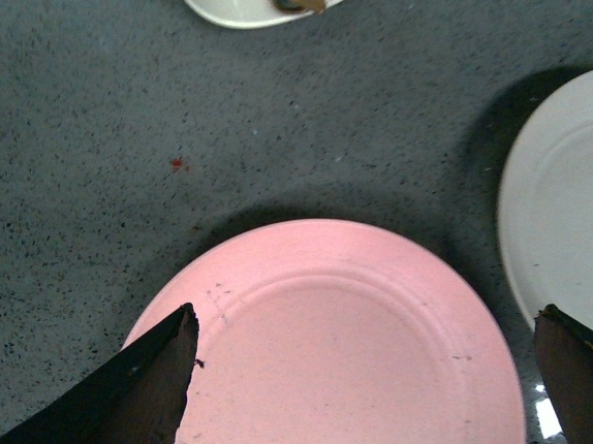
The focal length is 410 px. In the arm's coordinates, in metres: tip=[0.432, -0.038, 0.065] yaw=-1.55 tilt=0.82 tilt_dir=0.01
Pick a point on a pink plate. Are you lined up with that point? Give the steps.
Pink plate: at (354, 356)
Spot straight below the gripper: (332, 341)
Error right in the image ≈ 0.014 m
Error up in the image ≈ -0.009 m
Image right, in the arm's axes = (cos(yaw), sin(yaw)) = (cos(-1.55), sin(-1.55)) = (0.021, -1.000)
Image up, in the arm's axes = (-sin(yaw), cos(yaw)) = (1.000, 0.021)
Move = error right × image right + error up × image up = 0.014 × (0.021, -1.000) + (-0.009) × (1.000, 0.021) = (-0.009, -0.014) m
Goal = tip + move = (0.432, -0.038) + (-0.009, -0.014) = (0.423, -0.052) m
Length of the move = √((-0.009)² + (-0.014)²) = 0.017 m
Lined up (within 0.02 m)? 0.017 < 0.02, so yes
